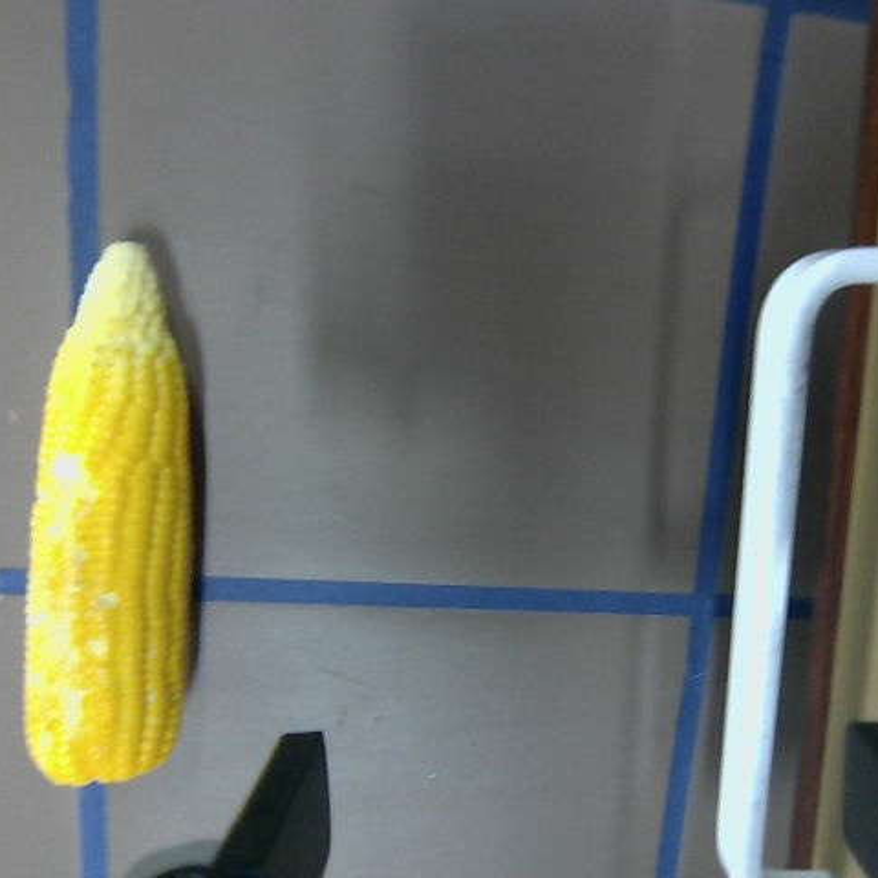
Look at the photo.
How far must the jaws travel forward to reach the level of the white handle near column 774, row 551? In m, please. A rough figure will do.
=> 0.04 m.
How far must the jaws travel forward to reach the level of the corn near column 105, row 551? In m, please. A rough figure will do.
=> 0.11 m.
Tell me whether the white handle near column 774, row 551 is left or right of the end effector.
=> Right.
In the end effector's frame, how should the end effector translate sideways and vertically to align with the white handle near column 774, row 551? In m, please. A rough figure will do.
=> Right 0.05 m / up 0.03 m.
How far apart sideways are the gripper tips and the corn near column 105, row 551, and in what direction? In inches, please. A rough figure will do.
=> Left 6 in.
